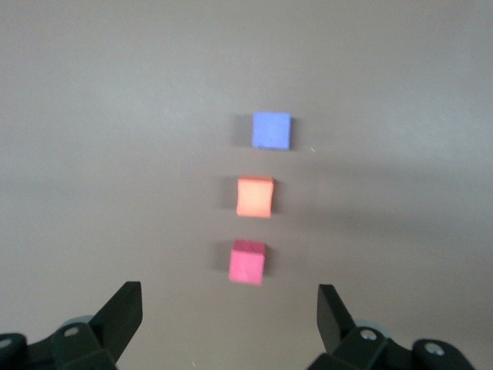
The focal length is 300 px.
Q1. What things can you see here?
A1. I can see some colored cubes, a plain grey surface and two black gripper fingers.

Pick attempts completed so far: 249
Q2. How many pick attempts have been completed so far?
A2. 249 pick attempts

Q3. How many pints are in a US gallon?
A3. Eight pints

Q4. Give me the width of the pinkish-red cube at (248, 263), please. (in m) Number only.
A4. 0.065

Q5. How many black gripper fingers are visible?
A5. There are two black gripper fingers.

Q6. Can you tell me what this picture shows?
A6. It shows a view from above of colored cubes lined up on a grey surface, with a gripper's black fingers at the bottom edge.

